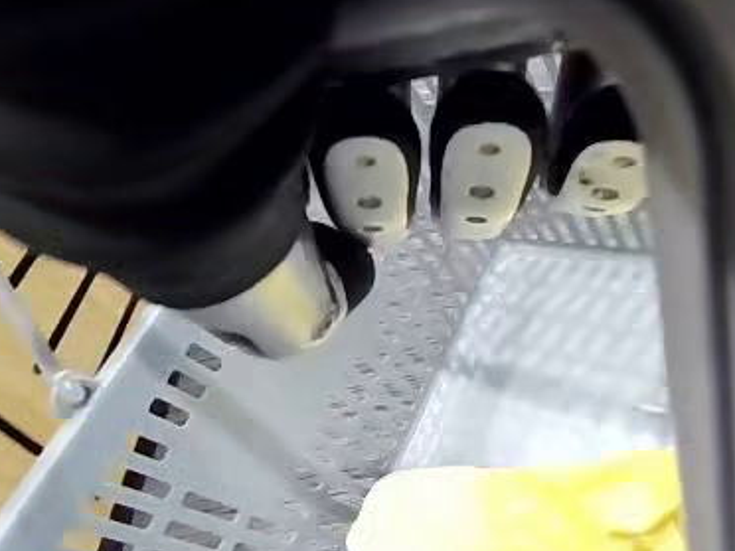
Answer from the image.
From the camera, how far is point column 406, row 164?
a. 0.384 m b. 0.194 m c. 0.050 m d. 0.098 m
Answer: d. 0.098 m
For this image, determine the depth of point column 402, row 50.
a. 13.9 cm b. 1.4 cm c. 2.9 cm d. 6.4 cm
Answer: d. 6.4 cm
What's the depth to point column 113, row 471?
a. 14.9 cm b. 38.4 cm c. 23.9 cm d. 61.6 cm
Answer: c. 23.9 cm
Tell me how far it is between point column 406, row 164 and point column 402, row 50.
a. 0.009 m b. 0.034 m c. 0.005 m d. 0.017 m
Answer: b. 0.034 m
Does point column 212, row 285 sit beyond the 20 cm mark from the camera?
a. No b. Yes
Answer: a. No
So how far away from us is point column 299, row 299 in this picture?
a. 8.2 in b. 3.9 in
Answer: b. 3.9 in
